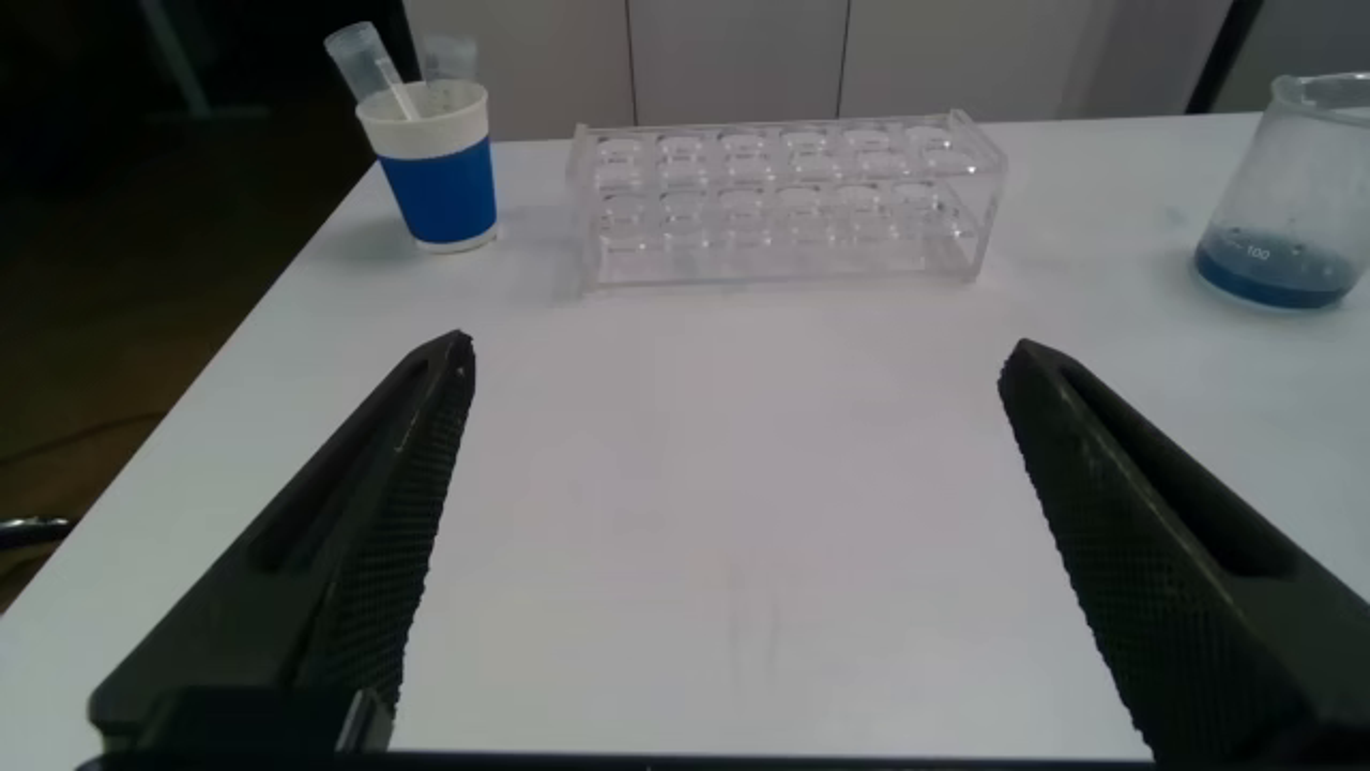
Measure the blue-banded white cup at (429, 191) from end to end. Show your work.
Actual span ≈ 10.3 cm
Edge pixels: (421, 84), (434, 251)
Apparent span = √((434 − 421)² + (251 − 84)²) = 168 px
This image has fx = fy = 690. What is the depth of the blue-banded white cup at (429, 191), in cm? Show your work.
Depth = focal length × actual span / apparent span = 690 × 10.3 / 168 = 42.3 cm
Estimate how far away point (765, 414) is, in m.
0.330
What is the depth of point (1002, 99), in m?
1.132
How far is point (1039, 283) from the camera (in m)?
0.404
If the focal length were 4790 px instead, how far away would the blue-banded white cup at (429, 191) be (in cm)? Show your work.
Depth = focal length × actual span / apparent span = 4790 × 10.3 / 168 = 293.7 cm
